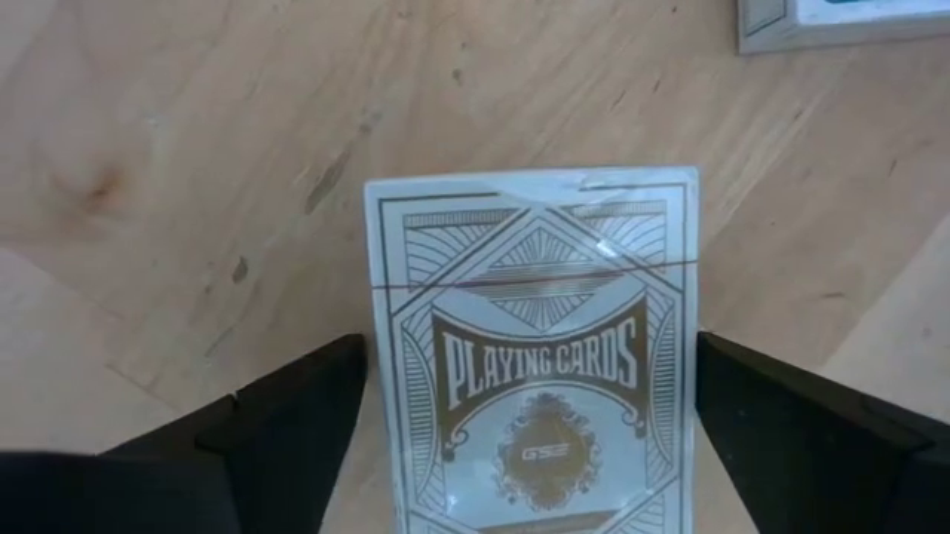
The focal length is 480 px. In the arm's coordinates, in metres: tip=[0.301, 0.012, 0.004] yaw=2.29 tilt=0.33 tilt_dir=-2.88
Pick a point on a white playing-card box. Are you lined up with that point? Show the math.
White playing-card box: pixel (532, 356)
Spot straight below the gripper: (523, 351)
Gap right in the image ≈ -0.003 m
Gap up in the image ≈ 0.003 m
Image right, in the arm's axes = (cos(yaw), sin(yaw)) = (cos(2.29), sin(2.29)) = (-0.659, 0.752)
Image up, in the arm's axes = (-sin(yaw), cos(yaw)) = (-0.752, -0.659)
Move = gap right × image right + gap up × image up = -0.003 × (-0.659, 0.752) + 0.003 × (-0.752, -0.659) = (0.000, -0.004) m
Goal = tip + move = (0.301, 0.012) + (0.000, -0.004) = (0.301, 0.008) m
Length of the move = √(0.000² + (-0.004)²) = 0.004 m
Lined up (within 0.02 m)? 0.004 < 0.02, so yes
